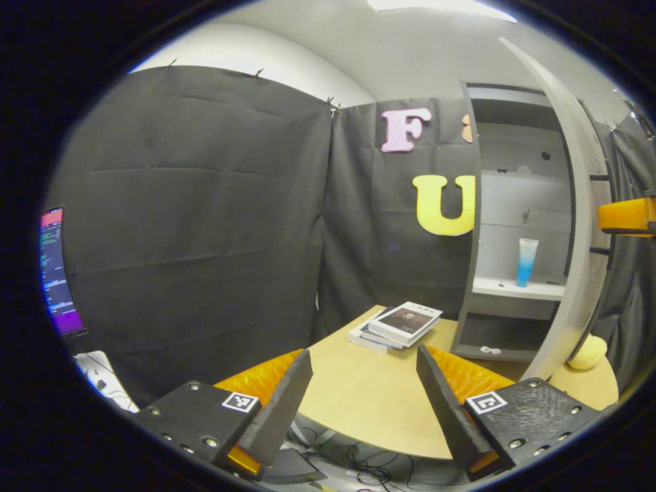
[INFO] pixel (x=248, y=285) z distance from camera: 963 mm
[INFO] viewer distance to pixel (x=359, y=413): 394 mm
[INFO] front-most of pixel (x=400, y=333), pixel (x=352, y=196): pixel (x=400, y=333)
